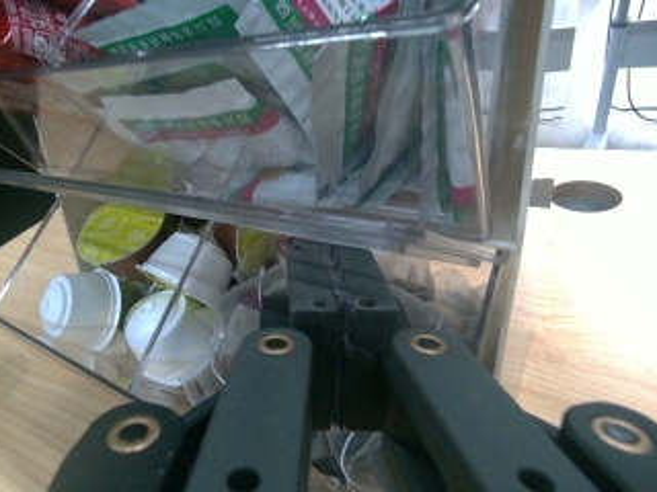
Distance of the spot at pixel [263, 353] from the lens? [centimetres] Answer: 6.9
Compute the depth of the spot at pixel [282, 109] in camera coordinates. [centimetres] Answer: 12.4
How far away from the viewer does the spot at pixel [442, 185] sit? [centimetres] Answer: 13.7
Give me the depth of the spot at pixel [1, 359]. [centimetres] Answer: 32.4
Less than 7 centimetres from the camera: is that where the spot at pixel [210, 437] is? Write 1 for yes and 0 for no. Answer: 1
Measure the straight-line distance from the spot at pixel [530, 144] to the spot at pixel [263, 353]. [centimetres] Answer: 10.3
